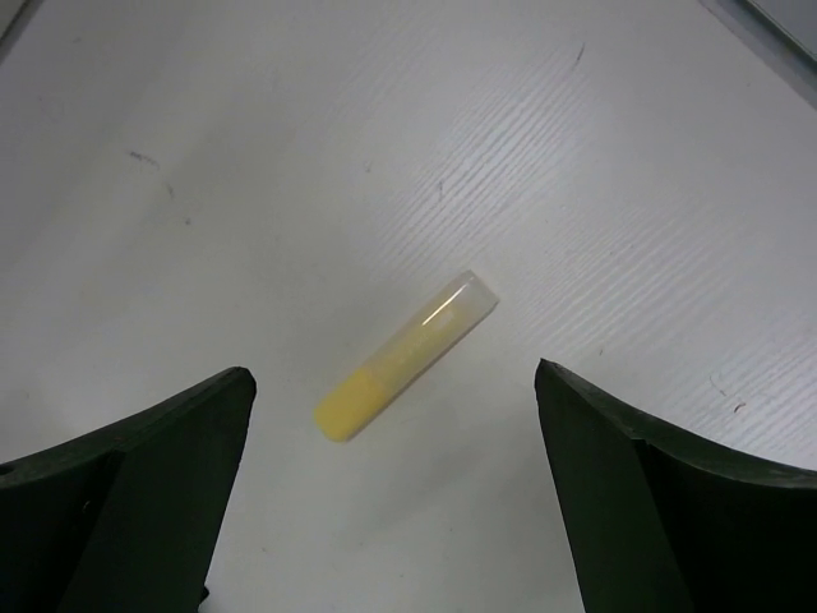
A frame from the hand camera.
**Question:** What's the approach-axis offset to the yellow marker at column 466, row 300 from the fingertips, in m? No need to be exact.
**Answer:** 0.09 m.

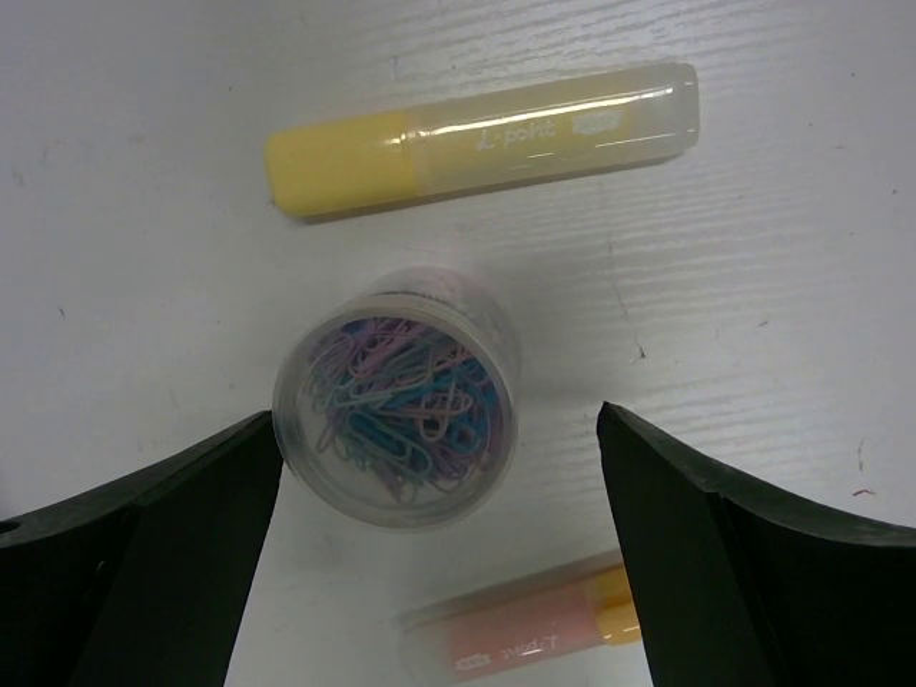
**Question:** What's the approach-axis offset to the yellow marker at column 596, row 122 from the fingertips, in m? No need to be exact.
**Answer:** 0.06 m.

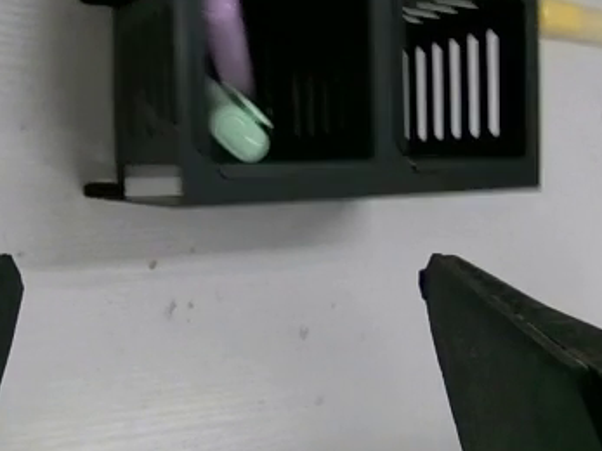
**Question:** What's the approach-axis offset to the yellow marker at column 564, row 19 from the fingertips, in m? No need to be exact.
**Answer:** 0.33 m.

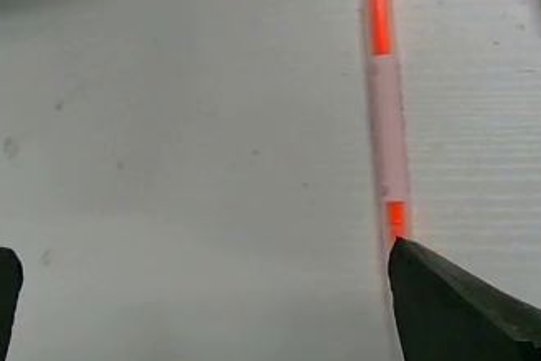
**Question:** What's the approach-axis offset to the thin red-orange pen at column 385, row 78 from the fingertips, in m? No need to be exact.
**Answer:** 0.08 m.

